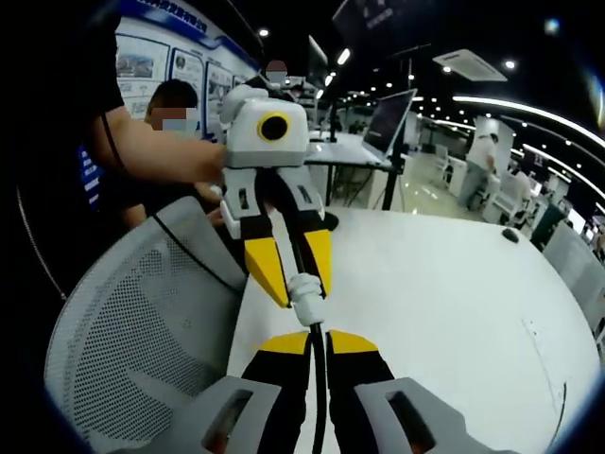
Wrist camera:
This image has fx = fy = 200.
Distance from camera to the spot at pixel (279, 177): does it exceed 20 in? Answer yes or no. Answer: no
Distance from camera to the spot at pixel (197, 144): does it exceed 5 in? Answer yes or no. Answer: yes
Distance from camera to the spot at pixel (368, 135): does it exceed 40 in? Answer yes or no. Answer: no
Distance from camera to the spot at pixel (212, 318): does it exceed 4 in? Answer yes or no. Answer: yes
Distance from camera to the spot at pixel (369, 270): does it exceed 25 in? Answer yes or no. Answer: no
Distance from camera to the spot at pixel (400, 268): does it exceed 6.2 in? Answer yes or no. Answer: yes
